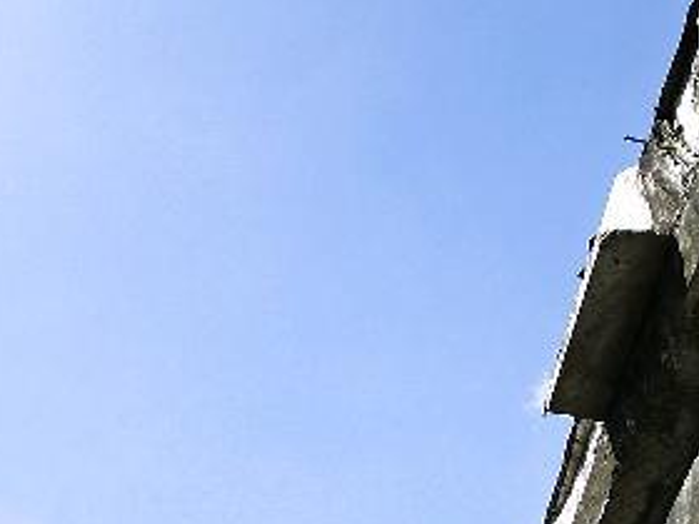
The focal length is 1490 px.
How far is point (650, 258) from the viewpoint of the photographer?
423 centimetres

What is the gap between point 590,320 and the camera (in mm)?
4352

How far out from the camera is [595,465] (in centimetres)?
462

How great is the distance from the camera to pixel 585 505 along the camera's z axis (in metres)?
4.67

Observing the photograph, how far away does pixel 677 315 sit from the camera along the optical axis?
160 inches

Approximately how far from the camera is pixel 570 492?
511 cm
